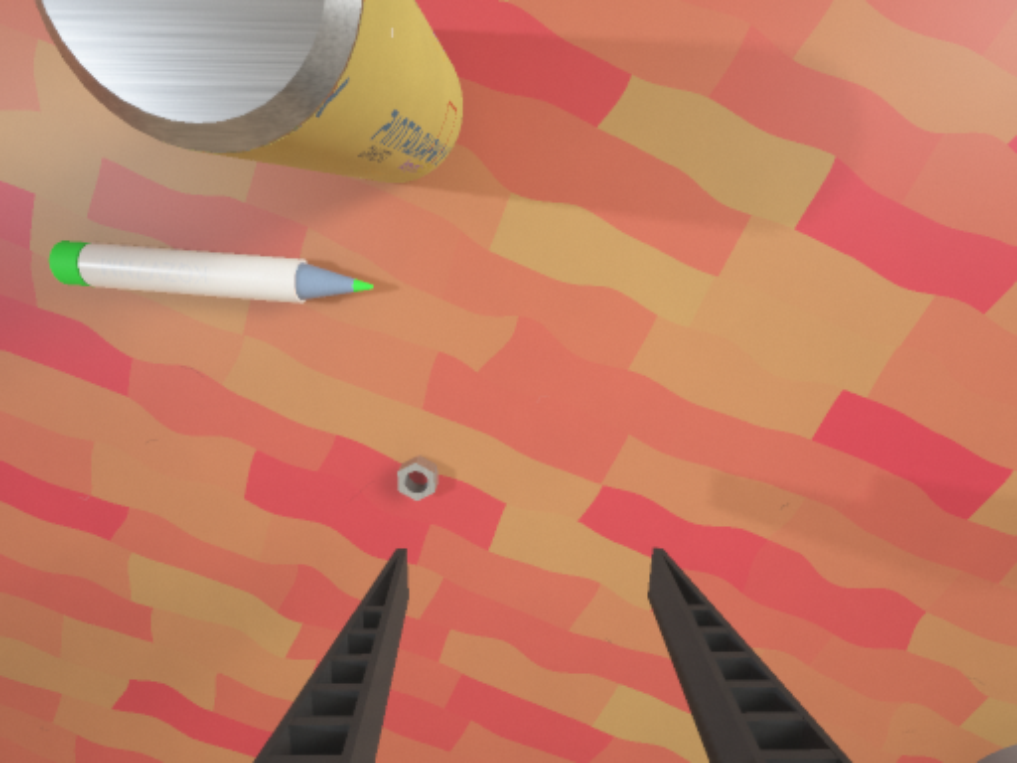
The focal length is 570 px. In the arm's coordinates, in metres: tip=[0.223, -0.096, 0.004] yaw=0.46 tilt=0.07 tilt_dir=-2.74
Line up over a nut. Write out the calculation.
Nut: at (416, 487)
Going straight down, the gripper lands at: (531, 425)
Gap right in the picture ≈ -0.050 m
Gap up in the picture ≈ -0.030 m
Picture right, in the arm's axes = (cos(yaw), sin(yaw)) = (cos(0.46), sin(0.46)) = (0.896, 0.444)
Picture up, in the arm's axes = (-sin(yaw), cos(yaw)) = (-0.444, 0.896)
Move = gap right × picture right + gap up × picture up = -0.050 × (0.896, 0.444) + (-0.030) × (-0.444, 0.896) = (-0.031, -0.049) m
New position = tip + move = (0.223, -0.096) + (-0.031, -0.049) = (0.192, -0.145) m
Distance to move = √((-0.031)² + (-0.049)²) = 0.058 m
Lined up already (within 0.02 m)? 0.058 ≥ 0.02, so no
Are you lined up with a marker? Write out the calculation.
Marker: at (195, 273)
Going straight down, the gripper lands at: (531, 425)
Gap right in the picture ≈ -0.129 m
Gap up in the picture ≈ 0.065 m
Picture right, in the arm's axes = (cos(yaw), sin(yaw)) = (cos(0.46), sin(0.46)) = (0.896, 0.444)
Picture up, in the arm's axes = (-sin(yaw), cos(yaw)) = (-0.444, 0.896)
Move = gap right × picture right + gap up × picture up = -0.129 × (0.896, 0.444) + 0.065 × (-0.444, 0.896) = (-0.144, 0.001) m
New position = tip + move = (0.223, -0.096) + (-0.144, 0.001) = (0.079, -0.095) m
Distance to move = √((-0.144)² + 0.001²) = 0.144 m
Lined up (within 0.02 m)? 0.144 ≥ 0.02, so no
